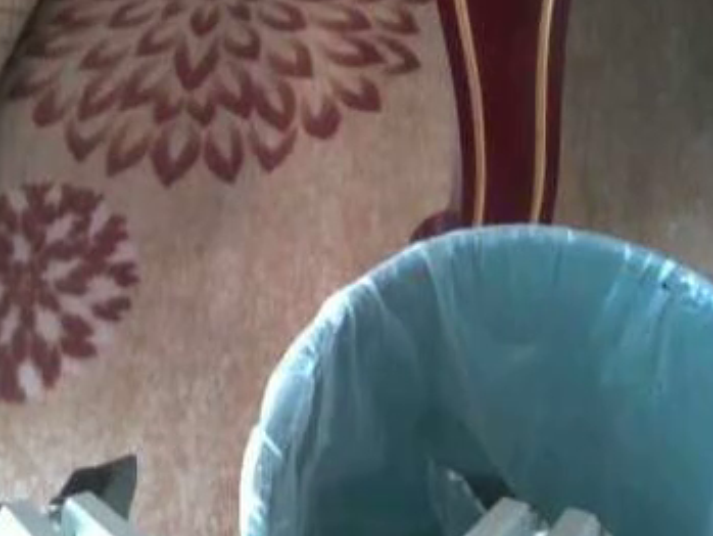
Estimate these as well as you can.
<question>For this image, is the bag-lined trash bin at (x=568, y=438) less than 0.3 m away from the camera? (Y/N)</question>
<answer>N</answer>
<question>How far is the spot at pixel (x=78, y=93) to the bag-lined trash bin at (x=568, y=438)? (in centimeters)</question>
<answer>69.6</answer>
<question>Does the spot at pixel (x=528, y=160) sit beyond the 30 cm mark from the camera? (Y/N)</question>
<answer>Y</answer>
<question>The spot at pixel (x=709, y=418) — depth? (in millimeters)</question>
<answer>355</answer>
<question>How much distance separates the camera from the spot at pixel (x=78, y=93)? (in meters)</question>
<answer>0.835</answer>
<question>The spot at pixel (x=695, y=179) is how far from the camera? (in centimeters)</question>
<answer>79.8</answer>
